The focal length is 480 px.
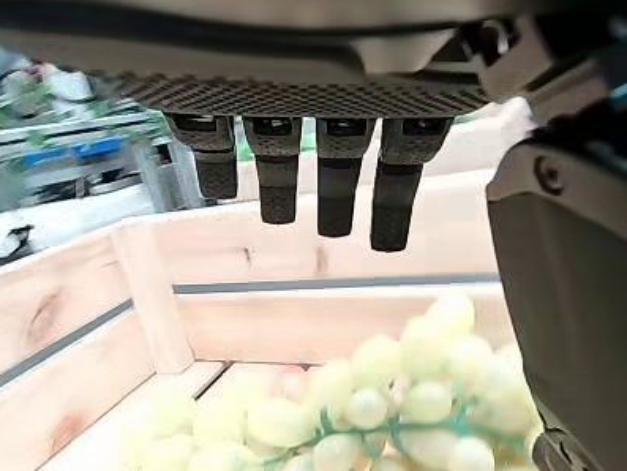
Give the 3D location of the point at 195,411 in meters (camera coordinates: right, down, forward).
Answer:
(-0.062, 0.093, 0.245)

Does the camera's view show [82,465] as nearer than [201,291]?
Yes

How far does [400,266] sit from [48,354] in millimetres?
249

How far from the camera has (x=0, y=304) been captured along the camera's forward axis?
0.305m

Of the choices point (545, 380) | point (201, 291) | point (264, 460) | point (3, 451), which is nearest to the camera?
point (545, 380)

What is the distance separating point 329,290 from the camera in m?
0.338

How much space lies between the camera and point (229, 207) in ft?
1.175

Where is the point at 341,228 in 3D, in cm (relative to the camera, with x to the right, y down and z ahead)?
(1.0, -0.2, 16.3)

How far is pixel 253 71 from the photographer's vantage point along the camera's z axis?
2.49 inches

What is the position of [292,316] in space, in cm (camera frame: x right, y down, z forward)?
(-1.4, 6.1, 35.4)

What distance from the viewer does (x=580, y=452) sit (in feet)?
0.259

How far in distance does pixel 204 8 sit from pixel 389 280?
27.9 centimetres

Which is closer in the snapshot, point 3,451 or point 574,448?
point 574,448

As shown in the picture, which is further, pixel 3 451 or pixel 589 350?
pixel 3 451

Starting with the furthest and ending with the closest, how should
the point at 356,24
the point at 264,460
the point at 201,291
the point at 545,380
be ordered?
1. the point at 201,291
2. the point at 264,460
3. the point at 545,380
4. the point at 356,24

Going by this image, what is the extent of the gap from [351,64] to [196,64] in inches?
0.76

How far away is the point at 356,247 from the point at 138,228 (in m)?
0.181

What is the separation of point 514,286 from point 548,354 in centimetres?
1.2

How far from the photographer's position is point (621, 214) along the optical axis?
5.6cm

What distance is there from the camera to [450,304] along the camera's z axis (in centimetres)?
22.7

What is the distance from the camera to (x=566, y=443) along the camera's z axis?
0.082 m

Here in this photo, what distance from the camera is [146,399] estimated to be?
35.7 centimetres

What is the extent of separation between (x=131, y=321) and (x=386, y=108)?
0.357m
